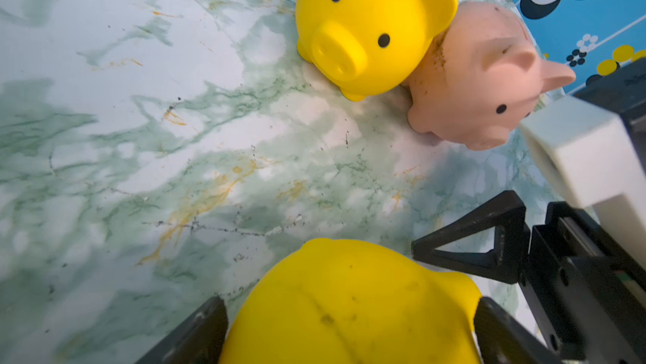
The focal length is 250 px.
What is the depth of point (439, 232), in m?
0.182
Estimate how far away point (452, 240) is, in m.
0.180
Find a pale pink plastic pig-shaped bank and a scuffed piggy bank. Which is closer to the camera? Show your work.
Pale pink plastic pig-shaped bank: pixel (480, 78), depth: about 18.6 cm
Scuffed piggy bank: pixel (377, 2), depth: about 14.4 cm
Depths: 14.4 < 18.6
Closer: scuffed piggy bank
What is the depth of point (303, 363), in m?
0.072
